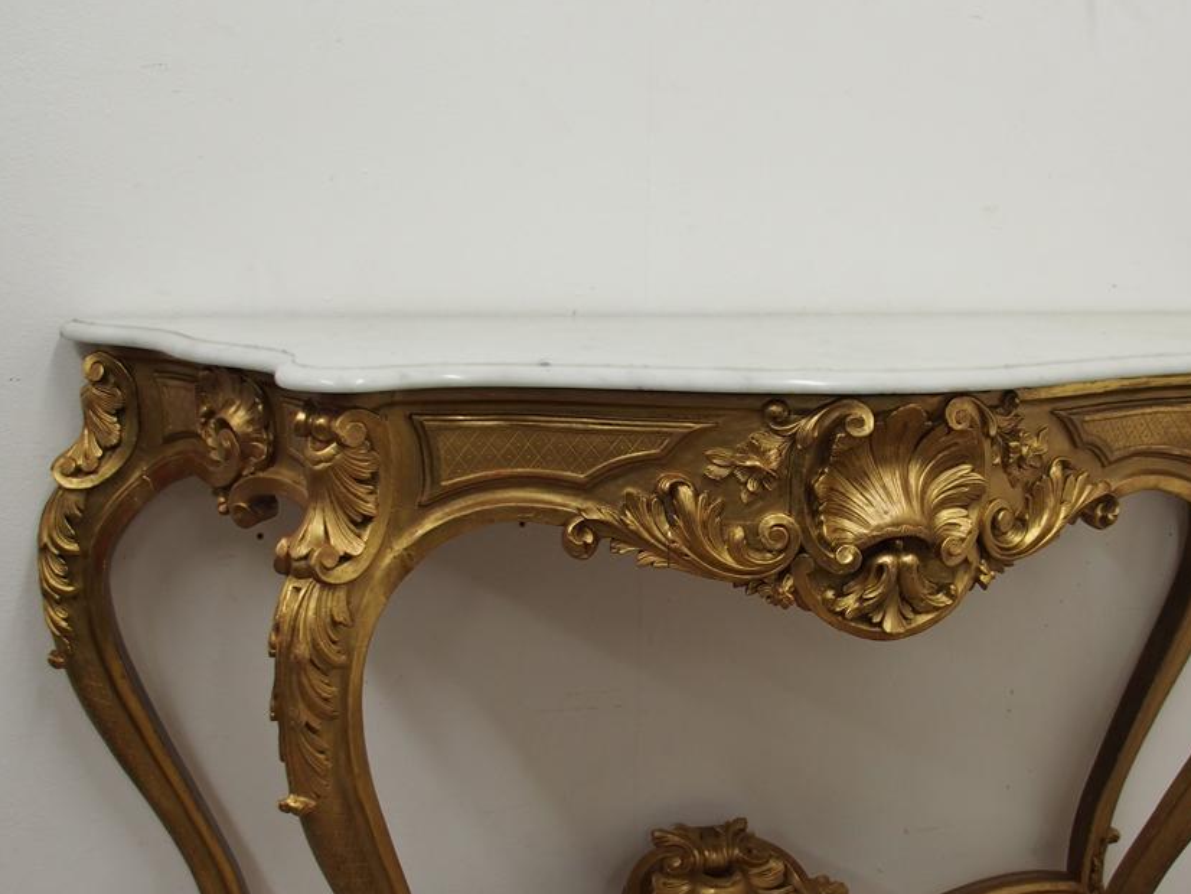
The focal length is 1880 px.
- the front cabriole leg seen at <342, 786> camera distance: 5.8 feet
- lens-to-gilded console table seen at <702, 498> distance: 5.7 feet
- relative depth the surface at <890, 805> wrt the carved shell ornament seen at <857, 508>: 2.2 feet
- viewer distance to the surface at <684, 390>: 5.5 feet
- the surface at <577, 479> distance from viewpoint: 5.7 feet
- depth reading for the surface at <721, 218>: 6.9 feet
